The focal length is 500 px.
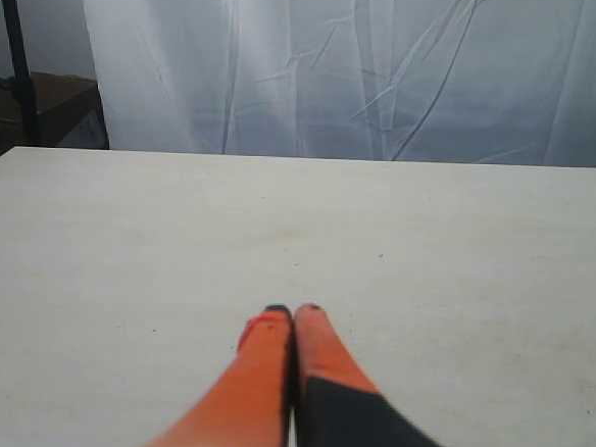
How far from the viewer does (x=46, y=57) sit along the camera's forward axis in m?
0.953

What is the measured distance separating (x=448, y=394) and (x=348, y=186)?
317 mm

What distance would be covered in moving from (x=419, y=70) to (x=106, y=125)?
0.499 metres

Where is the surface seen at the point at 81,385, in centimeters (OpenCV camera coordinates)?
(-14.9, 11.1, 34.9)

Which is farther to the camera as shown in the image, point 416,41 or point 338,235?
point 416,41

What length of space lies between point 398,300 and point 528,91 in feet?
1.660

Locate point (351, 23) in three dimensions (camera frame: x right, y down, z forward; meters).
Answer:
(0.080, -0.297, 0.743)

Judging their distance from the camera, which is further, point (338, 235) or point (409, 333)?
point (338, 235)

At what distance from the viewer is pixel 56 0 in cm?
88.6

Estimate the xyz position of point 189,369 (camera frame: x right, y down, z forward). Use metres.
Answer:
(-0.077, 0.104, 0.362)

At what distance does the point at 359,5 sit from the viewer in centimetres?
73.0

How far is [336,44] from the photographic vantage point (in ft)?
2.484

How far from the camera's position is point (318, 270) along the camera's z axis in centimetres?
46.8

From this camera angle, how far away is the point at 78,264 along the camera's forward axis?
0.467 m

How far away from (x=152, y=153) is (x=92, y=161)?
7.8 centimetres

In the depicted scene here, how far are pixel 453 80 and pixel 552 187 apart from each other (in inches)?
9.39

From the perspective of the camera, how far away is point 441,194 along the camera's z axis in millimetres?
606

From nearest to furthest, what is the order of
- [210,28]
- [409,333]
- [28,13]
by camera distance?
1. [409,333]
2. [210,28]
3. [28,13]

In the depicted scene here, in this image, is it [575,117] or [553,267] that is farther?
[575,117]

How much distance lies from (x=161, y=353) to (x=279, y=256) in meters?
0.152

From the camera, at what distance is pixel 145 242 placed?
0.502m

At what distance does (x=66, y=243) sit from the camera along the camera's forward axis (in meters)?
0.496

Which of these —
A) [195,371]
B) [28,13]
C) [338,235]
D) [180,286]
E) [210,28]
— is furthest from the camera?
[28,13]
